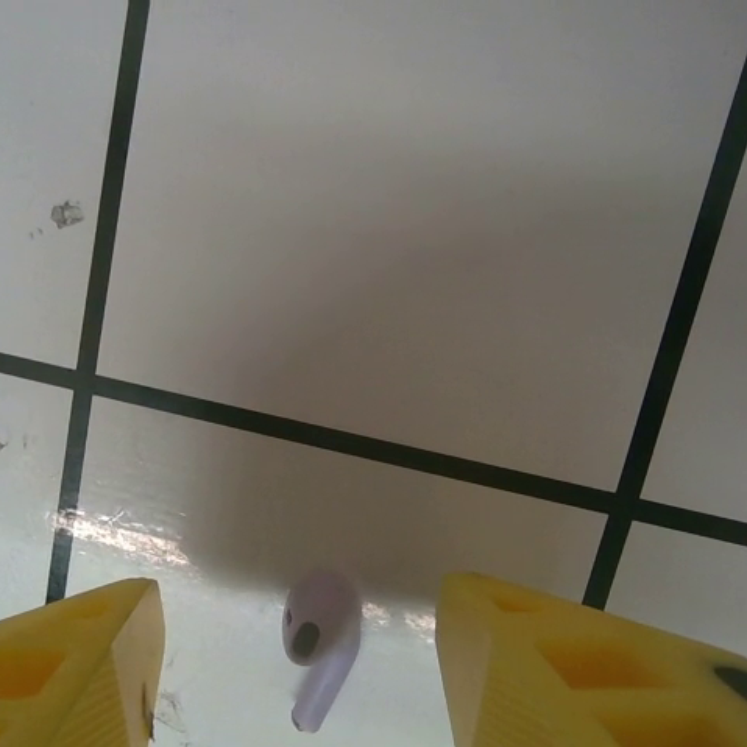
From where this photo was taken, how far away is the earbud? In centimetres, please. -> 10.8
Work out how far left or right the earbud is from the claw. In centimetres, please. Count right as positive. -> +0.4
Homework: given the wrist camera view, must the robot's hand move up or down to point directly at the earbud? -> down
